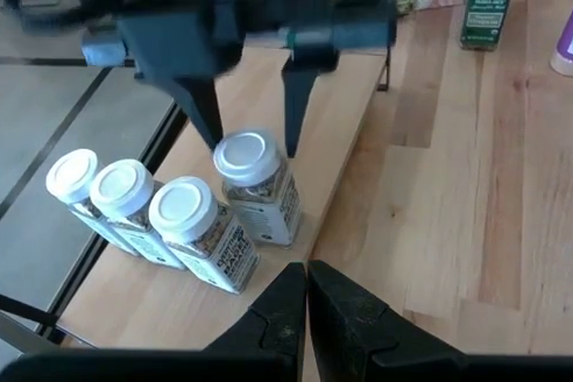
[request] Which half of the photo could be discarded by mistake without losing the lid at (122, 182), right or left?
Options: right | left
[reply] right
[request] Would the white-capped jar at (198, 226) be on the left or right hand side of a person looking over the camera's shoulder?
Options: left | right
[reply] left
